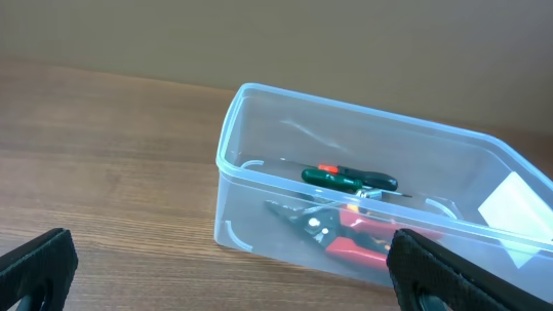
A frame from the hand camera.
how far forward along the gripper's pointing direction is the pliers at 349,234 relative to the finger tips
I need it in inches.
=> Approximately 5.9 inches.
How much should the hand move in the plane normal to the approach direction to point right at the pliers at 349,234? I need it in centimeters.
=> The gripper should go 10.1 centimeters to the right and 14.0 centimeters down.
